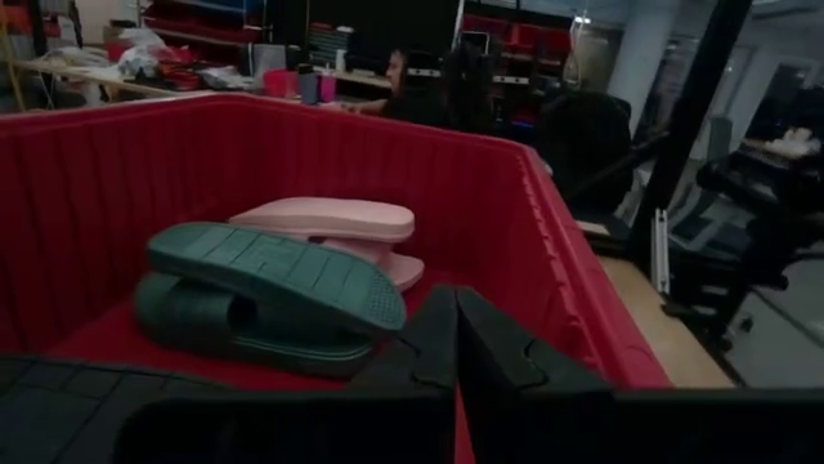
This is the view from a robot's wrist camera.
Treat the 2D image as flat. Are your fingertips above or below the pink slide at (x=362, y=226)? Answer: below
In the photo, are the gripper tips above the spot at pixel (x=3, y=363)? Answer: yes
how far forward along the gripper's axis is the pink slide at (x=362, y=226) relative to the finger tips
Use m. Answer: 0.380 m
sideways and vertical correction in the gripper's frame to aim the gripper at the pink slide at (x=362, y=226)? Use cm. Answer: left: 7.4 cm and down: 10.5 cm
